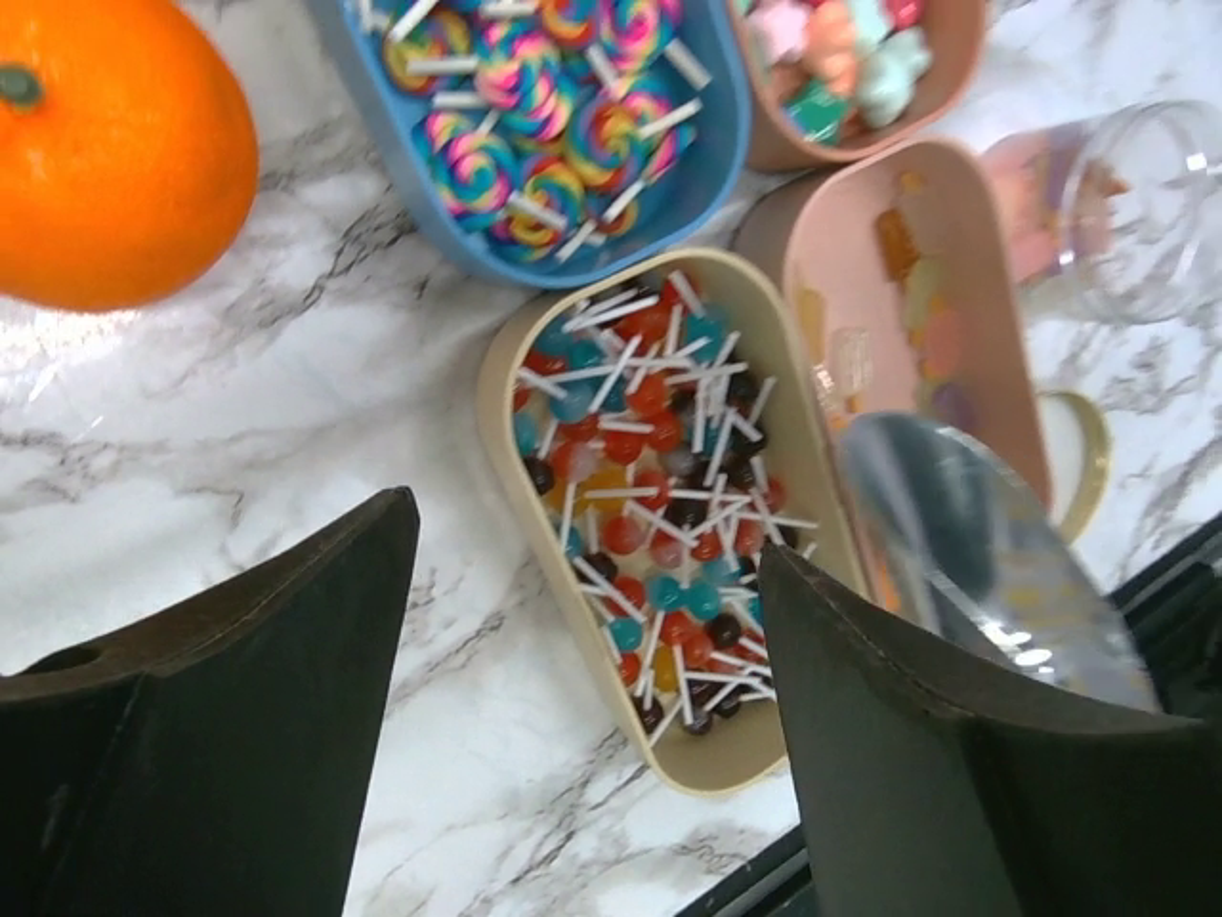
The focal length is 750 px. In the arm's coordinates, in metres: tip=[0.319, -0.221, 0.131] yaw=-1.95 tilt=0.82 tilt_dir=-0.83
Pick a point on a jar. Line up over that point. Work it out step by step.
Jar: pixel (1110, 211)
Where the gripper would land: (454, 475)
Offset right in the image ≈ 0.251 m
Offset up in the image ≈ 0.095 m
Image right, in the arm's axes = (cos(yaw), sin(yaw)) = (cos(-1.95), sin(-1.95)) = (-0.370, -0.929)
Image up, in the arm's axes = (-sin(yaw), cos(yaw)) = (0.929, -0.370)
Move = offset right × image right + offset up × image up = 0.251 × (-0.370, -0.929) + 0.095 × (0.929, -0.370) = (-0.005, -0.268) m
Goal = tip + move = (0.319, -0.221) + (-0.005, -0.268) = (0.314, -0.489) m
Distance to move = √((-0.005)² + (-0.268)²) = 0.268 m
Lined up to begin with (within 0.02 m)? 0.268 ≥ 0.02, so no
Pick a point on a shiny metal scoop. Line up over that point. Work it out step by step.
Shiny metal scoop: pixel (986, 574)
Where the gripper would land: (454, 475)
Offset right in the image ≈ 0.116 m
Offset up in the image ≈ -0.018 m
Image right, in the arm's axes = (cos(yaw), sin(yaw)) = (cos(-1.95), sin(-1.95)) = (-0.370, -0.929)
Image up, in the arm's axes = (-sin(yaw), cos(yaw)) = (0.929, -0.370)
Move = offset right × image right + offset up × image up = 0.116 × (-0.370, -0.929) + (-0.018) × (0.929, -0.370) = (-0.060, -0.101) m
Goal = tip + move = (0.319, -0.221) + (-0.060, -0.101) = (0.259, -0.322) m
Distance to move = √((-0.060)² + (-0.101)²) = 0.117 m
Lined up to begin with (within 0.02 m)? 0.117 ≥ 0.02, so no
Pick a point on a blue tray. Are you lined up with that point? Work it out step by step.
Blue tray: pixel (694, 190)
Where the gripper would land: (454, 475)
Offset right in the image ≈ 0.071 m
Offset up in the image ≈ 0.091 m
Image right, in the arm's axes = (cos(yaw), sin(yaw)) = (cos(-1.95), sin(-1.95)) = (-0.370, -0.929)
Image up, in the arm's axes = (-sin(yaw), cos(yaw)) = (0.929, -0.370)
Move = offset right × image right + offset up × image up = 0.071 × (-0.370, -0.929) + 0.091 × (0.929, -0.370) = (0.058, -0.100) m
Goal = tip + move = (0.319, -0.221) + (0.058, -0.100) = (0.377, -0.321) m
Distance to move = √(0.058² + (-0.100)²) = 0.116 m
Lined up (within 0.02 m)? 0.116 ≥ 0.02, so no
